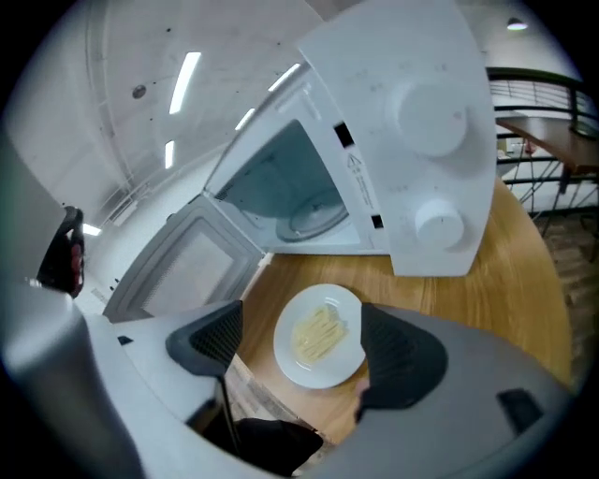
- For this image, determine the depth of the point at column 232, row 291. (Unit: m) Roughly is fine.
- Around 0.32 m.
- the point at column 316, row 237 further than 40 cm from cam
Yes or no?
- No.
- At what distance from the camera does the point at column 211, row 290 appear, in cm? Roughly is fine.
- Around 29 cm.
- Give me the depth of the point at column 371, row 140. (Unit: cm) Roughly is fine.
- Around 8 cm.
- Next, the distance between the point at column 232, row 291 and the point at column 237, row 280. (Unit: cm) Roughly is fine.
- Around 3 cm.
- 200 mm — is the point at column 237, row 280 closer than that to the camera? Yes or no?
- No.
